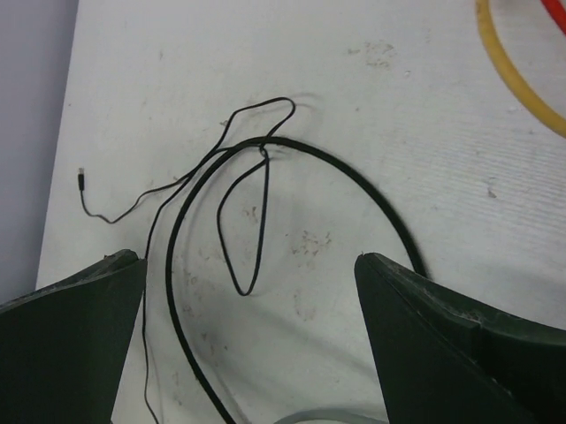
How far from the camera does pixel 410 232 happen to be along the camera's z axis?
9.72 inches

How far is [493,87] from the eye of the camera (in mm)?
219

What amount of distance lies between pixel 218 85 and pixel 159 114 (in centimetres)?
10.7

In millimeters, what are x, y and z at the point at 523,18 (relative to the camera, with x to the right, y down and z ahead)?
(128, -103, 211)

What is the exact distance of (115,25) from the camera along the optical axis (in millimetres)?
527

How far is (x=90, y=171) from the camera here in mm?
566

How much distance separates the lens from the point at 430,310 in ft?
0.297

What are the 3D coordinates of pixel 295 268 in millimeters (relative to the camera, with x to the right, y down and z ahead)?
(10, 44, 305)

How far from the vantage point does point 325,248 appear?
0.944 ft

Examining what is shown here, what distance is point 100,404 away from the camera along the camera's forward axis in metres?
0.105

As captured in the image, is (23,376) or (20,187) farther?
(20,187)

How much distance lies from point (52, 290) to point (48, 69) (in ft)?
2.324

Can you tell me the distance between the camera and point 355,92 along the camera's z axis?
0.275 metres

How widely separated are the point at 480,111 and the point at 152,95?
367 millimetres

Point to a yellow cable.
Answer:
(565, 132)

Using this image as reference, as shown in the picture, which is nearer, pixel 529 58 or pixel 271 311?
pixel 529 58

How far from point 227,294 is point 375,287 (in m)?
0.246

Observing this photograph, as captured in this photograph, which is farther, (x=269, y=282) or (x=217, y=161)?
(x=217, y=161)
